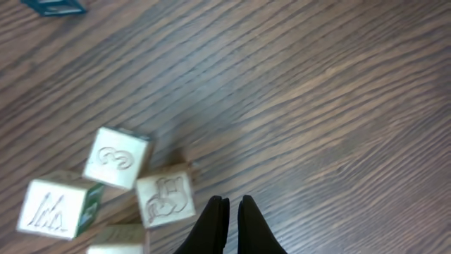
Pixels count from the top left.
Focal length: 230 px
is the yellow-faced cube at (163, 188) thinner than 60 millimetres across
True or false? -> True.
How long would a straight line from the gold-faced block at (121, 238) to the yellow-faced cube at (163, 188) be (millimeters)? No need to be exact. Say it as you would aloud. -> Forty-two millimetres.
